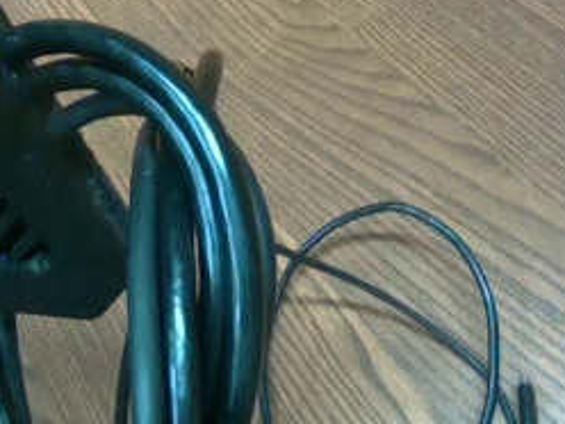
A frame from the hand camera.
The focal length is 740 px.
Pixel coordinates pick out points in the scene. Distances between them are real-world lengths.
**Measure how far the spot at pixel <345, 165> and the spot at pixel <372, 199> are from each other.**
Straight line: 0.030 meters.

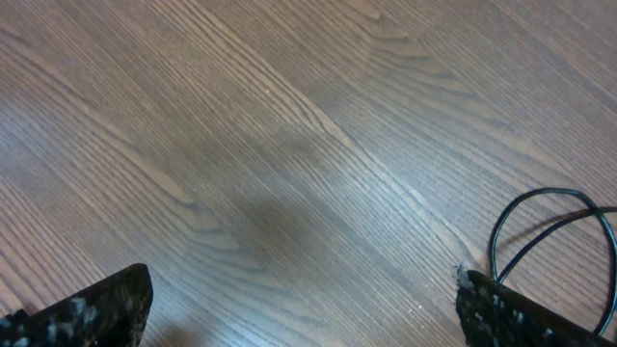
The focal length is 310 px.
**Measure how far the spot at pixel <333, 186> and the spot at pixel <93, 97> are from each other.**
Straight line: 0.281 meters.

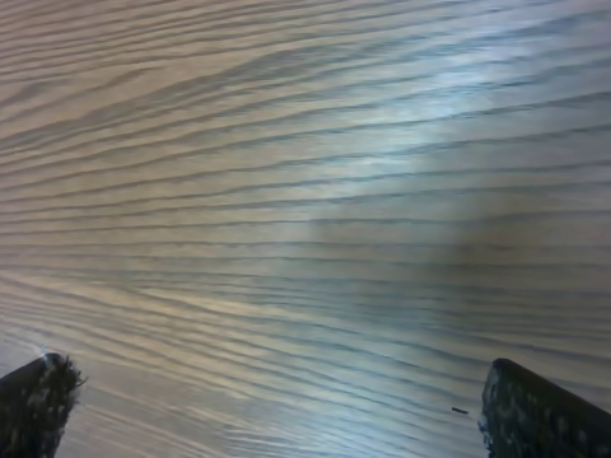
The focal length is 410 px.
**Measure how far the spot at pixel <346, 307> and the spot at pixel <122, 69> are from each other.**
Straight line: 0.168 meters.

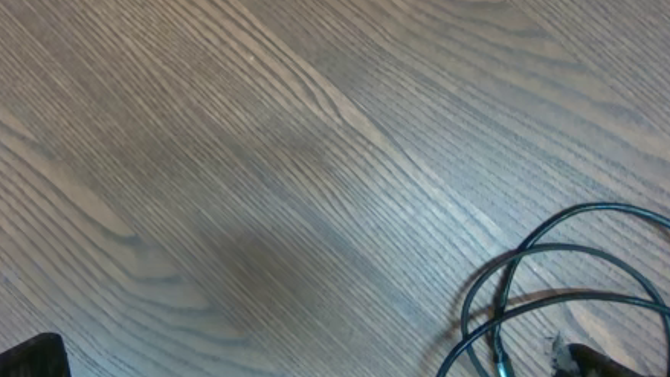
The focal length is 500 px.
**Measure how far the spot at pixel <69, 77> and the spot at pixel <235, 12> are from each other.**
Straight line: 0.123 meters.

